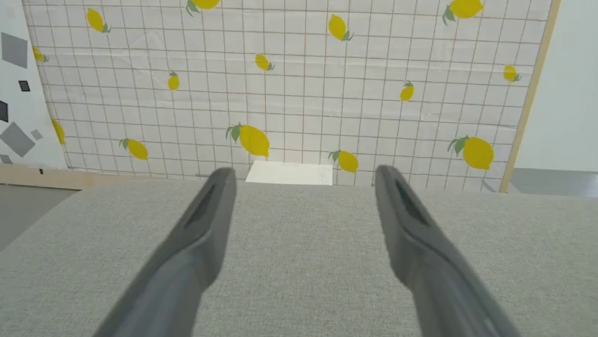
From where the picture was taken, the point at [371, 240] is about 34.7 centimeters away.
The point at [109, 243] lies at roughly 34.8 centimeters from the camera.
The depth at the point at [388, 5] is 77.4 centimeters.
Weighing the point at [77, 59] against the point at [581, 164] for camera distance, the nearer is the point at [77, 59].
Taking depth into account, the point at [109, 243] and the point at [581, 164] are 130.9 centimeters apart.
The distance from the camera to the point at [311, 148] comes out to 94.7 centimeters.
